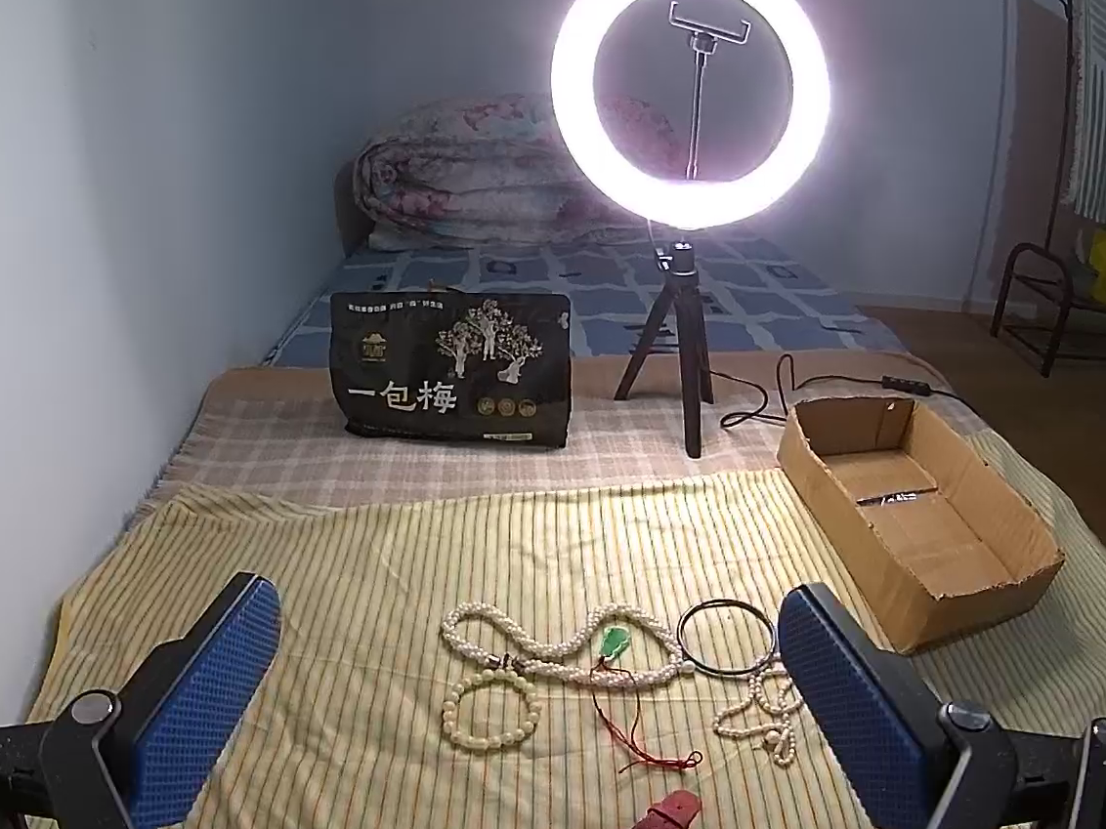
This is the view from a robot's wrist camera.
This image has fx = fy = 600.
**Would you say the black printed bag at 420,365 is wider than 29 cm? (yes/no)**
No

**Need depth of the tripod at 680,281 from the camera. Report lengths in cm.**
The depth is 55.2 cm.

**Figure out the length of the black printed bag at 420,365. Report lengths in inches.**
It's about 9.3 in long.

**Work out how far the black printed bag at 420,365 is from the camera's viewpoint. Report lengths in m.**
The depth is 0.570 m.

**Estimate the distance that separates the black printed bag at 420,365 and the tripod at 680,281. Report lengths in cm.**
Estimated: 26.1 cm.

